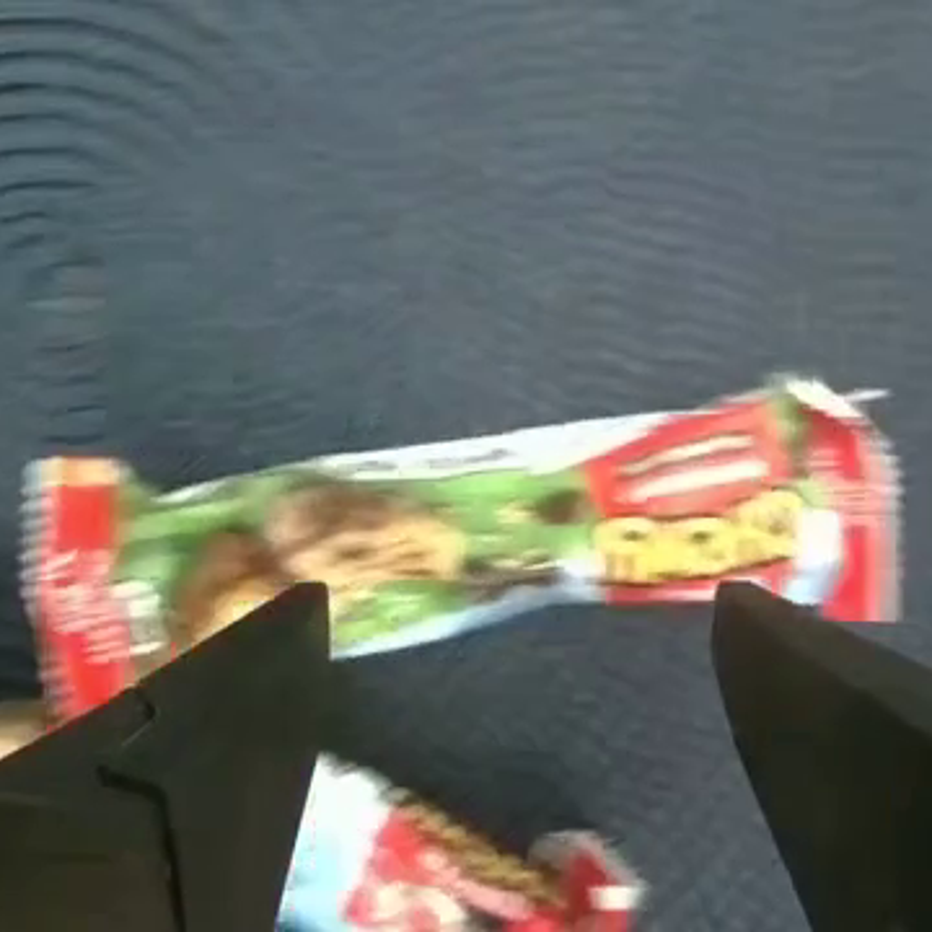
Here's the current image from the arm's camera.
From the end effector fingertips to the red-and-green bar at (x=467, y=542) it is 2 cm.
